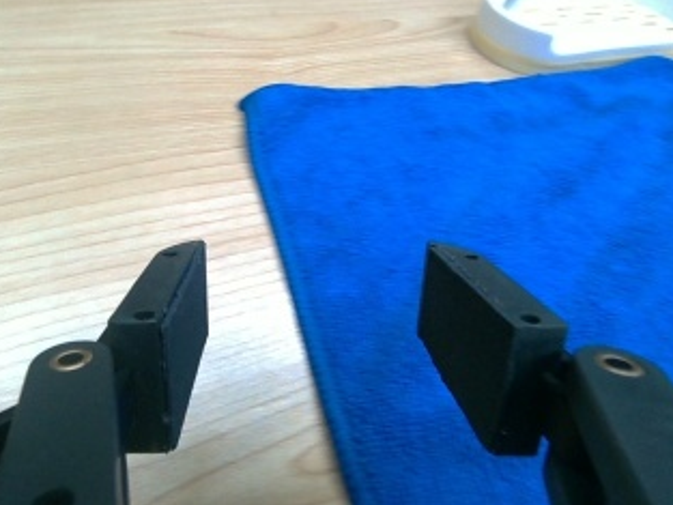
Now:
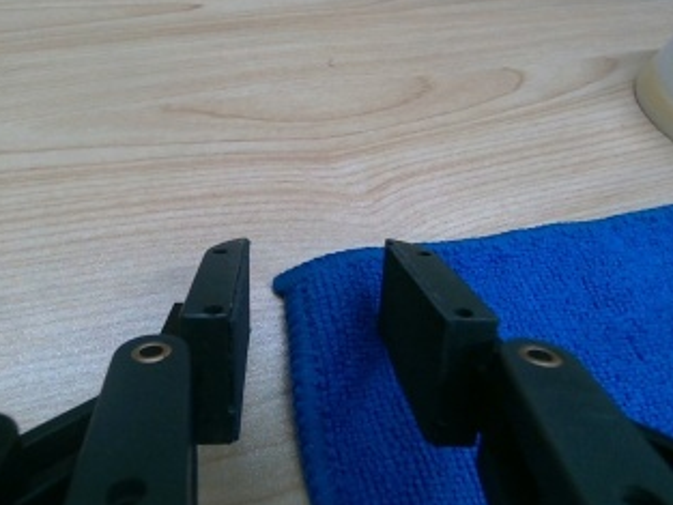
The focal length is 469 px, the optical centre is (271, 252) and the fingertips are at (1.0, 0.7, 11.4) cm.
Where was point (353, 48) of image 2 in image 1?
[289, 7]
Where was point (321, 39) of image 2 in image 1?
[268, 2]
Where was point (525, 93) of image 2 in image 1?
[398, 31]
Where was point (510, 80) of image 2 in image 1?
[388, 25]
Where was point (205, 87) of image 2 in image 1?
[196, 22]
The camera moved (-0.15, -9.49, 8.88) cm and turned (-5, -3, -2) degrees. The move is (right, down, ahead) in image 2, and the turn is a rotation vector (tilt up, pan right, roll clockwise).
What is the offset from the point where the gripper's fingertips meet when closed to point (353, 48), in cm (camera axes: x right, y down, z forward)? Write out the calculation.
Same point in image 1: (289, 7)
Lens distortion: small
Without the rotation = (289, 7) rotated by (5, 3, 2) degrees = (325, -48)
Disparity in y = -48 - 48 = -96 px
Pixels from centre = -48 - 252 = -300 px
Depth = (focal length × move down - pixels from centre × move ahead) / disparity = (469 × (-9.49) - (-300) × 8.88) / (-96) = (-4450.81 - (-2664)) / (-96) = -1786.81 / (-96) = 18.6 cm
Right of the camera = (x - centre x) × depth / focal length = (353 - 271) × 18.6 / 469 = 3.3 cm
Down from the camera = (y - centre y) × depth / focal length = (48 - 252) × 18.6 / 469 = -8.1 cm
Offset = (right, down, depth) - fingertips = (3.3, -8.1, 18.6) - (1.0, 0.7, 11.4) = (2.3, -8.8, 7.2) cm
Between the fingers? no
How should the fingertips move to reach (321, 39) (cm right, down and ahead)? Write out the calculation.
Same point in image 1: (268, 2)
Lens distortion: small
Without the rotation = (268, 2) rotated by (5, 3, 2) degrees = (303, -53)
Disparity in y = -53 - 39 = -92 px
Pixels from centre = -53 - 252 = -305 px
Depth = (focal length × move down - pixels from centre × move ahead) / disparity = (469 × (-9.49) - (-305) × 8.88) / (-92) = (-4450.81 - (-2708.4)) / (-92) = -1742.41 / (-92) = 18.9 cm
Right of the camera = (x - centre x) × depth / focal length = (321 - 271) × 18.9 / 469 = 2.0 cm
Down from the camera = (y - centre y) × depth / focal length = (39 - 252) × 18.9 / 469 = -8.6 cm
Offset = (right, down, depth) - fingertips = (2.0, -8.6, 18.9) - (1.0, 0.7, 11.4) = (1.0, -9.3, 7.5) cm
Between the fingers? no
